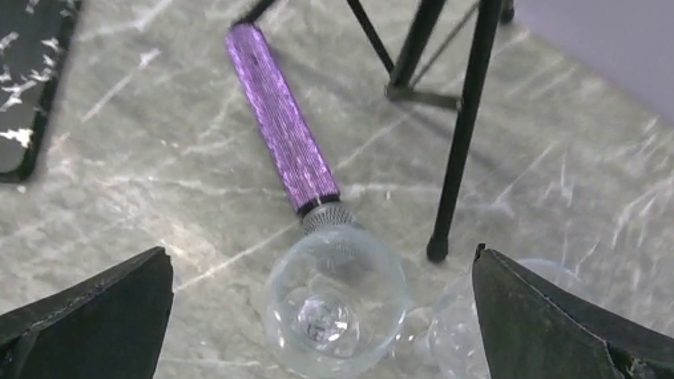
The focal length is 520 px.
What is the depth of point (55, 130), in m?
0.46
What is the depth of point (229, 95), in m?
0.49
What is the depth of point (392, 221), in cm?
47.1
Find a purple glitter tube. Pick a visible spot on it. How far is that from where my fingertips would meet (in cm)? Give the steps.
Where the fingertips would meet: at (322, 258), depth ≈ 14.9 cm
Purple glitter tube: at (299, 162), depth ≈ 44.1 cm
Forward = object depth - fingertip depth = 44.1 - 14.9 = 29.2 cm
Right of the fingertips ≈ -2.9 cm
Down from the fingertips ≈ -4.5 cm
Total distance = √(forward² + right² + down²) = √(29.2² + (-2.9)² + (-4.5)²) = 29.7 cm
